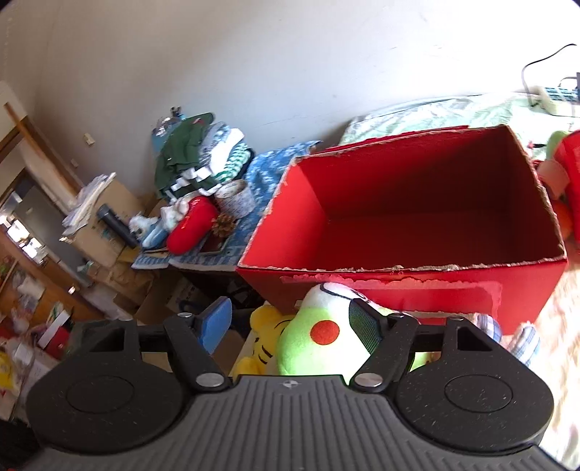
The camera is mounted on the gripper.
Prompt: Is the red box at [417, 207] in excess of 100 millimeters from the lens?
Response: Yes

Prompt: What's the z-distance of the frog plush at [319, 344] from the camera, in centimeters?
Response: 16.2 centimeters

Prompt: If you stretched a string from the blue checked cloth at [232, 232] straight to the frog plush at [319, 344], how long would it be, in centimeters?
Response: 43.5 centimeters

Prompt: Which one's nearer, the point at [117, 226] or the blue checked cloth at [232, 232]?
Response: The blue checked cloth at [232, 232]

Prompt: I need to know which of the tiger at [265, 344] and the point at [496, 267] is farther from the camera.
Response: The tiger at [265, 344]

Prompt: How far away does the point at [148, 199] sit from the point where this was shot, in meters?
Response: 1.184 meters

